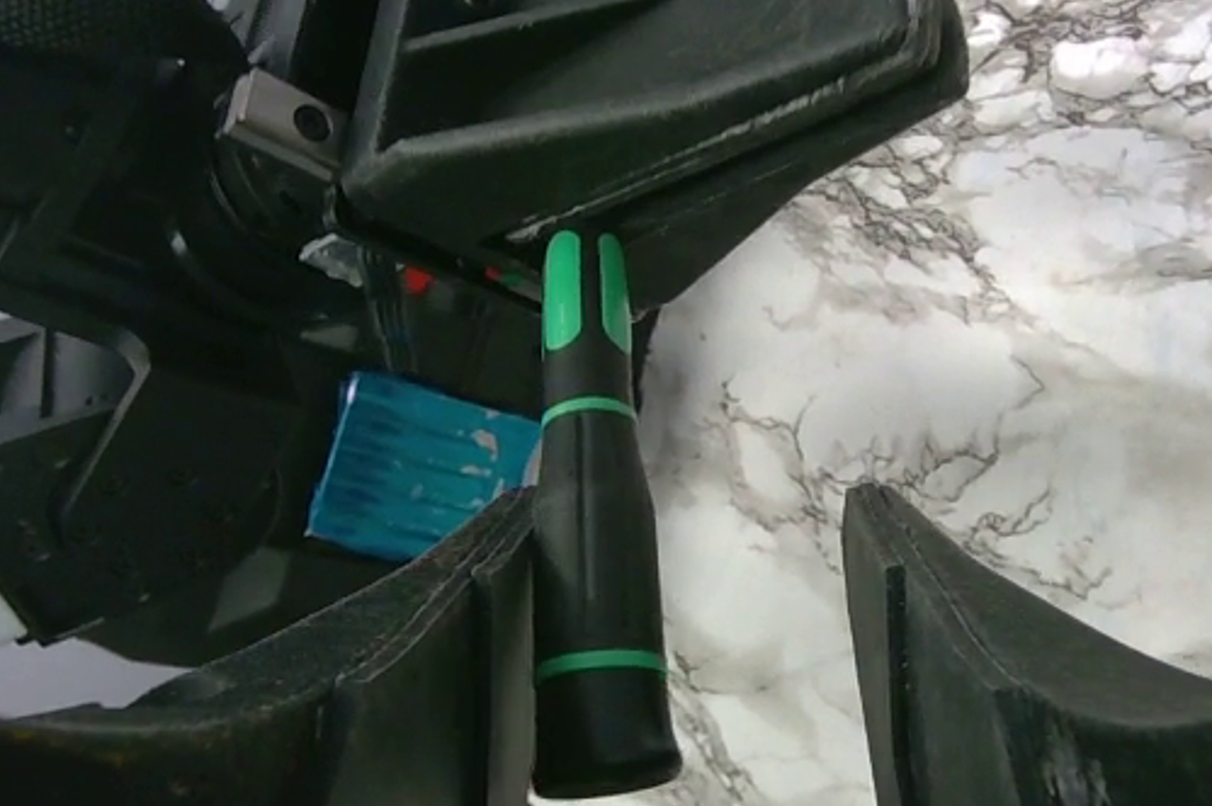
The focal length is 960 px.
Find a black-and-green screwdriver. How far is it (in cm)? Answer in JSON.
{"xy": [603, 714], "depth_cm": 10.9}
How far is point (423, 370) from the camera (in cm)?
37.5
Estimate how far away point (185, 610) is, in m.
0.340
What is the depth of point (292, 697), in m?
0.069
